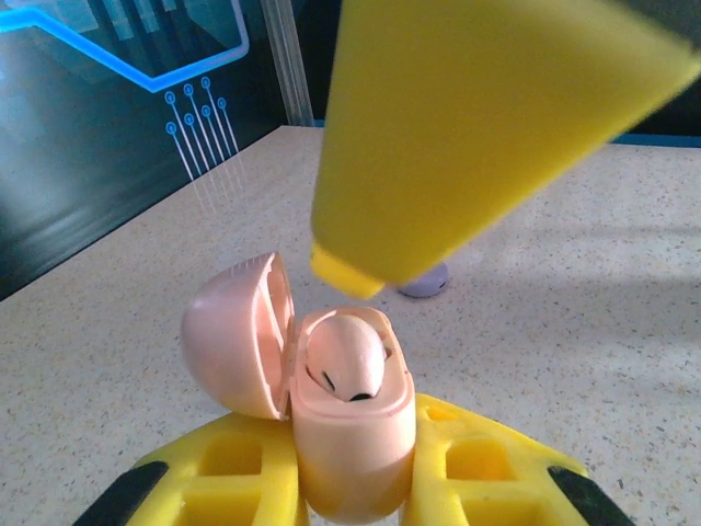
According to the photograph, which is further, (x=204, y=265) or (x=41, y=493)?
(x=204, y=265)

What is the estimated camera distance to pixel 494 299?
0.37m

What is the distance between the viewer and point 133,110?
57.9 cm

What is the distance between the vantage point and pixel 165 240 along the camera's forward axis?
1.766 feet

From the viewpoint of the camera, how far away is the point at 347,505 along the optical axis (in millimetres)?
63

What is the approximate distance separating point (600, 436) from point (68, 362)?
430mm

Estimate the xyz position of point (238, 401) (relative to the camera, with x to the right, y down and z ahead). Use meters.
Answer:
(-0.016, 0.020, 0.062)

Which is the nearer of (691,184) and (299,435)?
(299,435)

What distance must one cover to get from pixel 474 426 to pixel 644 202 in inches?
19.16

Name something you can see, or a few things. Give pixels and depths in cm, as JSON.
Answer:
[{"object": "open charging case", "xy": [351, 439], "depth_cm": 6.0}, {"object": "pale earbud", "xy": [348, 367], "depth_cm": 6.6}]

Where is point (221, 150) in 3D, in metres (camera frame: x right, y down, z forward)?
(-0.219, -0.190, 0.725)

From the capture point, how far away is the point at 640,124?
58.9 cm

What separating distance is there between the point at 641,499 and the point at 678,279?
20.4 centimetres

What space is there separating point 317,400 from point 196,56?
0.71m

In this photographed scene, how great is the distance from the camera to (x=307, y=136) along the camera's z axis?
76.4 centimetres

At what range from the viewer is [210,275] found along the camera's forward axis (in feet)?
1.51

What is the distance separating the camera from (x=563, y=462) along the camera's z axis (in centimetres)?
6.0

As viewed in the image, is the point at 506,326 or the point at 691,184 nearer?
the point at 506,326
